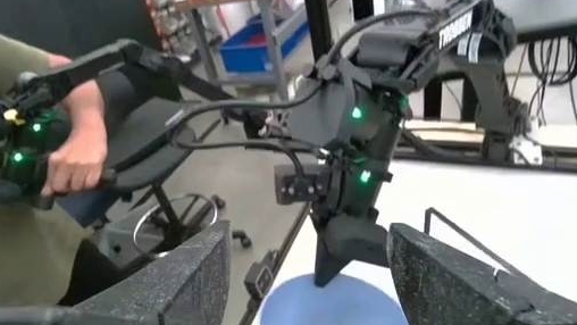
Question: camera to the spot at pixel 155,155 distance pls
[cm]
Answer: Looks like 151.7cm.

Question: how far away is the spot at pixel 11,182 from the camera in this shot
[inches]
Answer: About 20.1in.

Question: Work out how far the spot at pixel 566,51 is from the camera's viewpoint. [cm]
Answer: Approximately 173.7cm.

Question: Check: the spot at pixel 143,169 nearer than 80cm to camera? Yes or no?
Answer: No

